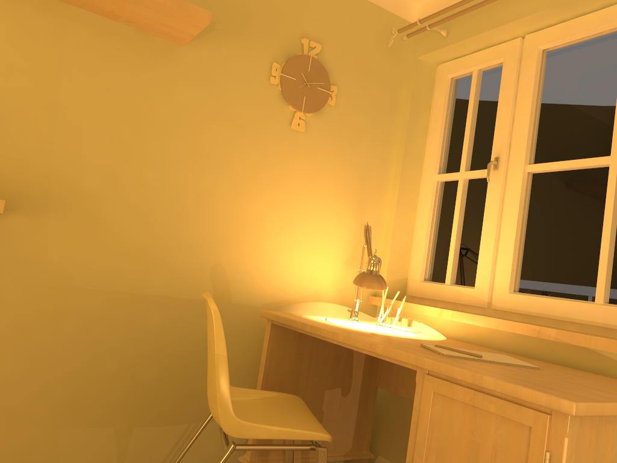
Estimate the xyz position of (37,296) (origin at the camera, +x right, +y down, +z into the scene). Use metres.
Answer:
(-0.97, 0.23, 1.90)

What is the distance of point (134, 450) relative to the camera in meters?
2.09

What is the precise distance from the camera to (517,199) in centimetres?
227

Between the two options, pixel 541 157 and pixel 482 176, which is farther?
pixel 482 176

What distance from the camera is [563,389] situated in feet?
4.11

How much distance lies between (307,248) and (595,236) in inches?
47.0

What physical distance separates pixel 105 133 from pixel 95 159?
0.11 m

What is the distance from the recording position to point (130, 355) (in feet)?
6.83

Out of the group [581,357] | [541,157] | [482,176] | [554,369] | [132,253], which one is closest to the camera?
[554,369]

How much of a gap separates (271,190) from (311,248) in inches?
13.5

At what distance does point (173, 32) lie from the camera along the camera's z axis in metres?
2.06

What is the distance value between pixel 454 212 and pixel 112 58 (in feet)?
5.44

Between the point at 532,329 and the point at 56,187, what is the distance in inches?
70.4

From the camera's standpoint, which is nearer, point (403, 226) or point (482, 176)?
point (482, 176)

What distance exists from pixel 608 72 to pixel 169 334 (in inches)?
78.9

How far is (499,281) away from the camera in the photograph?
228 cm

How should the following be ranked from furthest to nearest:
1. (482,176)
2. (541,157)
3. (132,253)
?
(482,176) → (541,157) → (132,253)

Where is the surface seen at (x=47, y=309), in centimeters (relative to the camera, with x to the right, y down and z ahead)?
(-94, 28, 192)

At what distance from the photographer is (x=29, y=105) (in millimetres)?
1884

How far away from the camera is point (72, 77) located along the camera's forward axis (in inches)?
77.1

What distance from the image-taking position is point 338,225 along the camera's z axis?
102 inches

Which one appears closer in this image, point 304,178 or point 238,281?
point 238,281

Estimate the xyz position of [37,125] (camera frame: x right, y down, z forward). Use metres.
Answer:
(-0.96, -0.38, 1.90)
